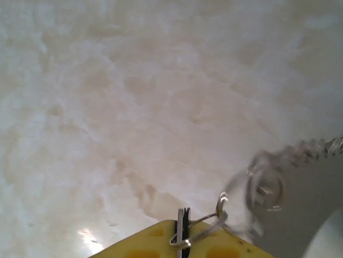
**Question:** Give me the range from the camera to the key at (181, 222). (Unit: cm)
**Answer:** Around 9 centimetres.

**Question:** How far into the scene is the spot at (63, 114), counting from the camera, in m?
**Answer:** Around 0.26 metres.

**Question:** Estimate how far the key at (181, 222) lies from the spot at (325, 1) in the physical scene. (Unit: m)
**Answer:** Around 0.23 metres.

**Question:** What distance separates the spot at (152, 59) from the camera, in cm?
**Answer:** Around 25 centimetres.

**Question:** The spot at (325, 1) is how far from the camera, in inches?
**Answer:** Around 8 inches.

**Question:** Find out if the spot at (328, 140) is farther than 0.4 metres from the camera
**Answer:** No.

